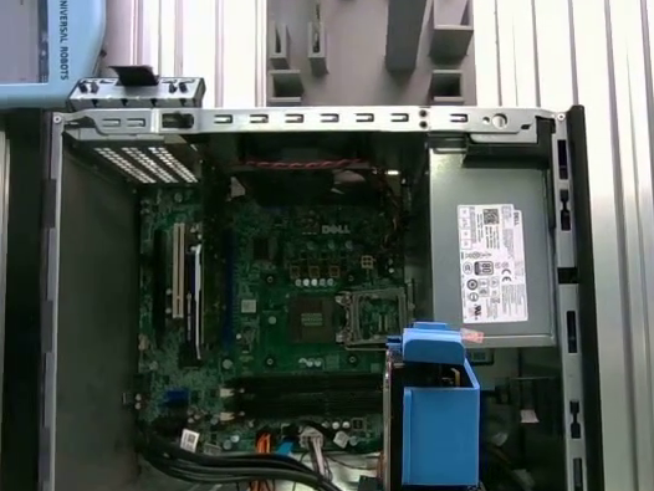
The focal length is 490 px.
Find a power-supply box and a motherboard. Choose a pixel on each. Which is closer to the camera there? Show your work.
Power-supply box: at (489, 256), depth ≈ 32.1 cm
Motherboard: at (285, 295), depth ≈ 45.2 cm
Depths: 32.1 < 45.2
Answer: power-supply box
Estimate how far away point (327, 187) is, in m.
0.362
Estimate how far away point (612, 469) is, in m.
0.474
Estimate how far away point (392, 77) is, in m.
0.484
